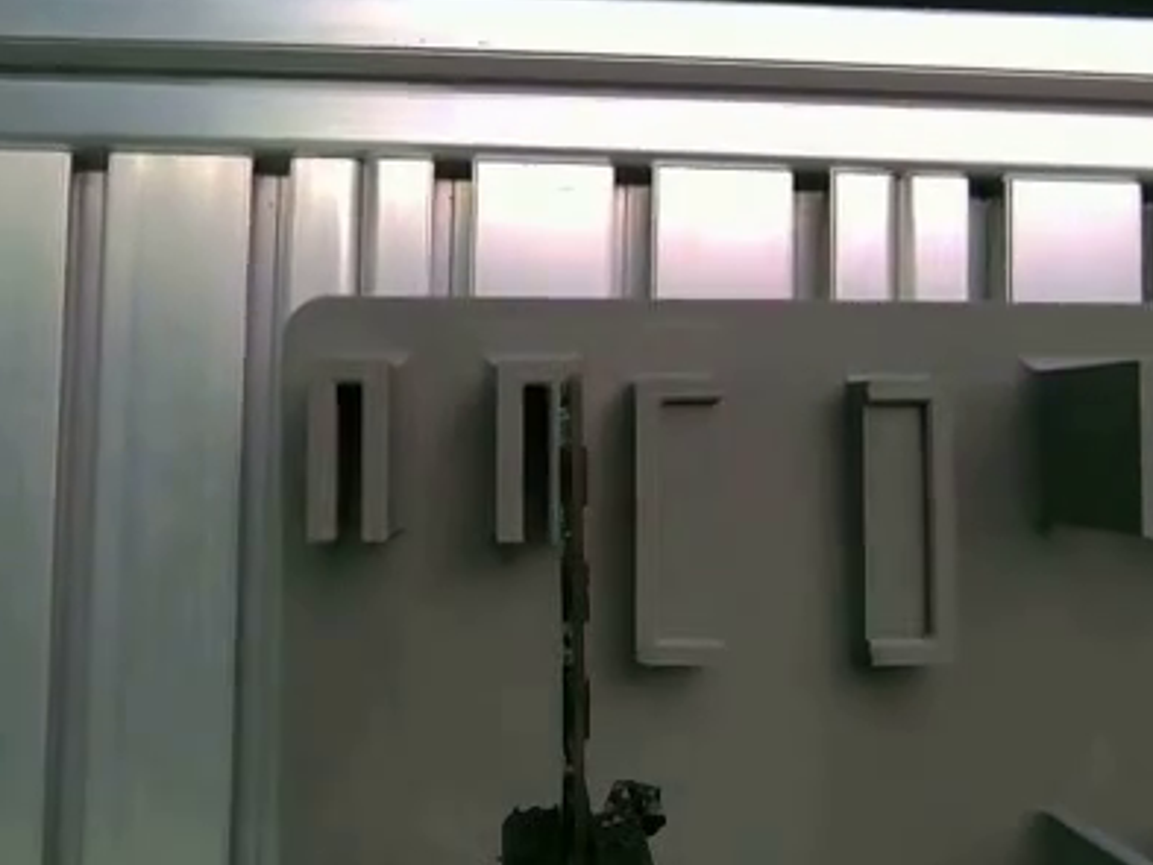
### Teleop here, how wide is the grey holder block @ <902, 461> so I can set the jaws, in cm?
Roughly 2.0 cm

### What's the physical length of the grey holder block @ <902, 461>, in cm?
Roughly 5.8 cm

